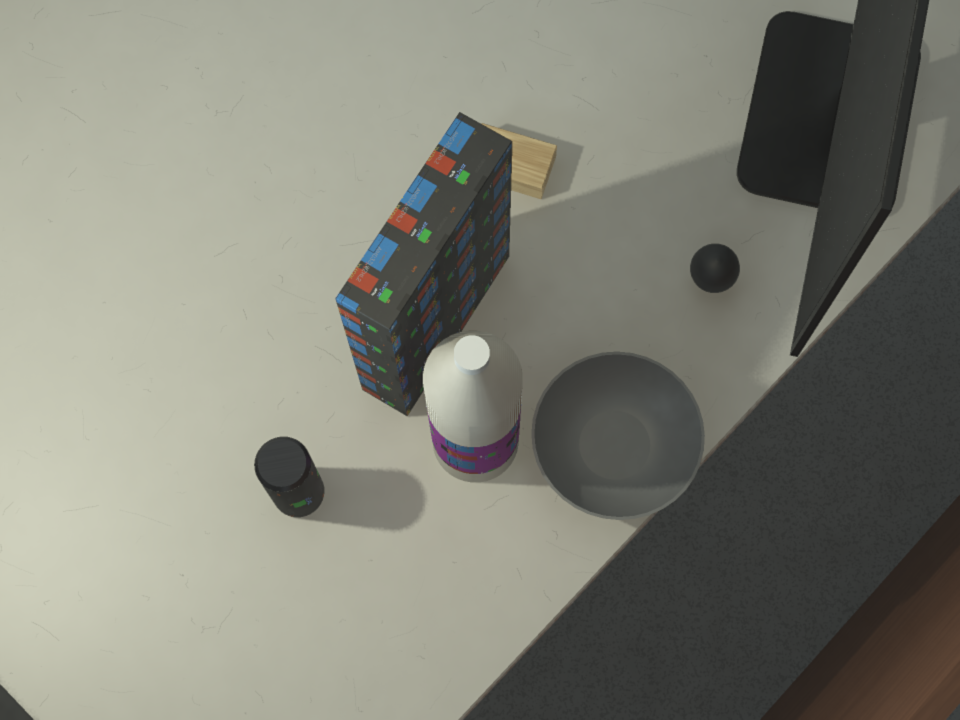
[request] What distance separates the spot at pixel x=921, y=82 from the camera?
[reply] 1.74 m.
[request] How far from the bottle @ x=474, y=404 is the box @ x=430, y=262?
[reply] 0.13 m.
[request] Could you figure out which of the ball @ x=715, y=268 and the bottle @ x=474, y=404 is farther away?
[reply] The ball.
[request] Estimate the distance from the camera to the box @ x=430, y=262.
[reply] 1.37 m.
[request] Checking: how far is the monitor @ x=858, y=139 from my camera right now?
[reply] 1.40 m.
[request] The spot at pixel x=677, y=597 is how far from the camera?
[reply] 2.34 m.
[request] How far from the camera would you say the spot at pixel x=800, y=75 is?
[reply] 1.73 m.
